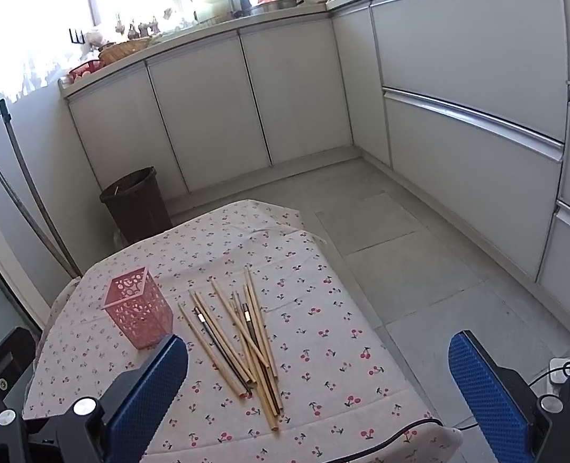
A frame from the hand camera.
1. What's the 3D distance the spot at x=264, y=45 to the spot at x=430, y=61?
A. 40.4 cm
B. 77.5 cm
B
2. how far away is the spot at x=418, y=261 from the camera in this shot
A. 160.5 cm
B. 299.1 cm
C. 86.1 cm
C
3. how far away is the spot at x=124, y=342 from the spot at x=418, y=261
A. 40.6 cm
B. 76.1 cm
B
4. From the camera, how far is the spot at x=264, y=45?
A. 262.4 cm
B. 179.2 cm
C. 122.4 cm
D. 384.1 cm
C
